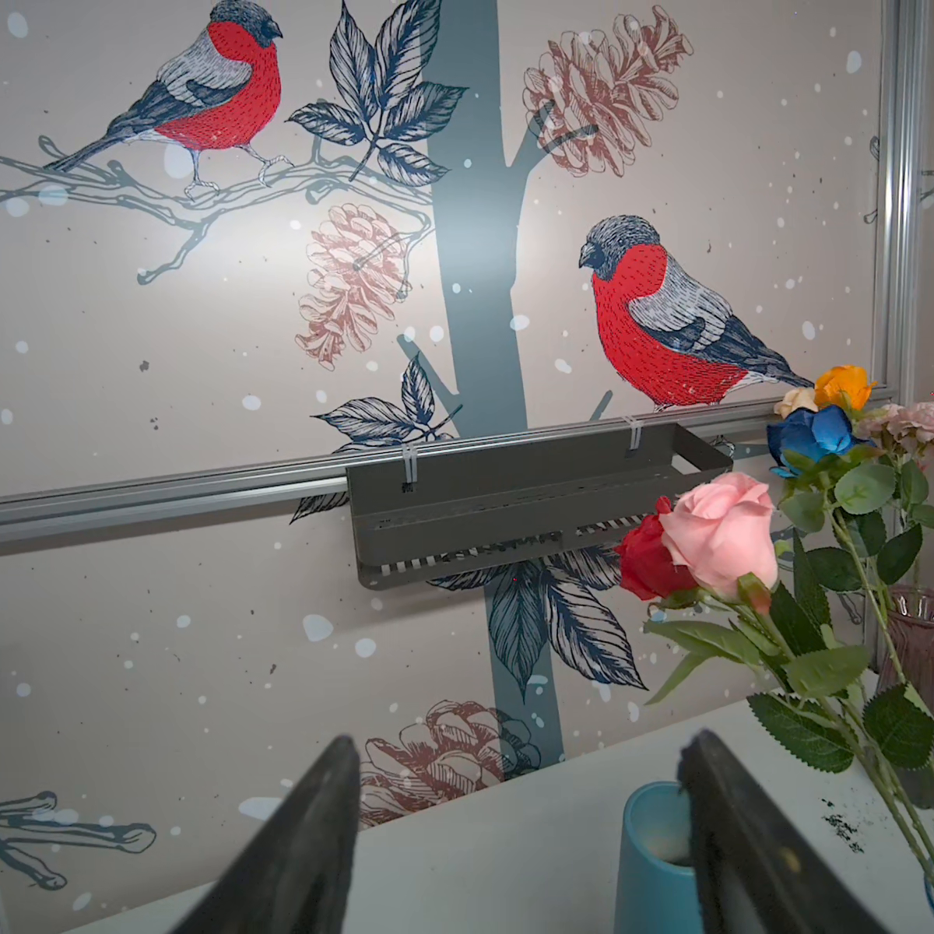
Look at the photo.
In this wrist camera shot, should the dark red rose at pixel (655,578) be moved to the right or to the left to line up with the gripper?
Left.
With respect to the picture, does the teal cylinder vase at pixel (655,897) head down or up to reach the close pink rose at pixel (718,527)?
Up.
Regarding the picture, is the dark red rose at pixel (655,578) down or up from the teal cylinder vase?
Up.
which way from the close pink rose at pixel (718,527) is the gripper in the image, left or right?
Left.
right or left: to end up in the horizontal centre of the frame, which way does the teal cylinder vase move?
Left.
